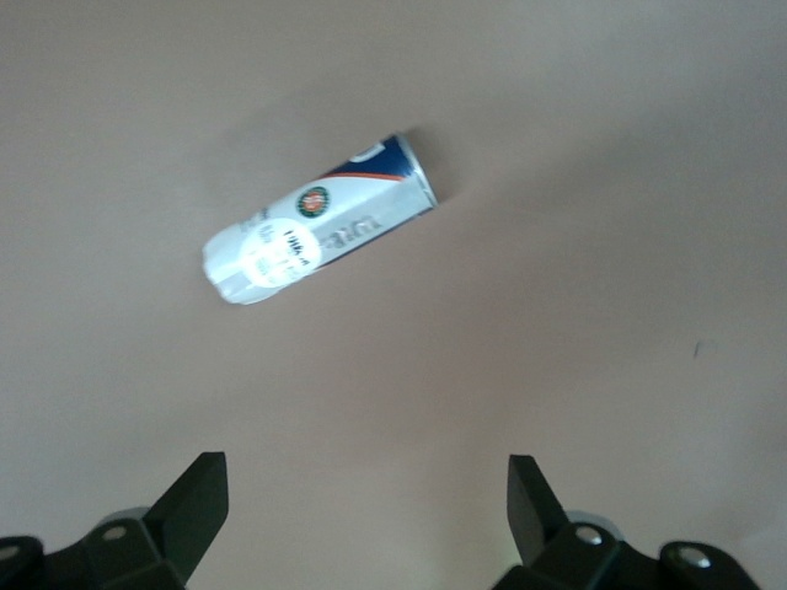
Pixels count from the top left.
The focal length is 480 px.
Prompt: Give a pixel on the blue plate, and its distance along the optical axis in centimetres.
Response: I don't see any blue plate in this image.

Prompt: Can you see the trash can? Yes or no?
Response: No.

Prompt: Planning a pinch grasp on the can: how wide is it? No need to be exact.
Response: 7 centimeters.

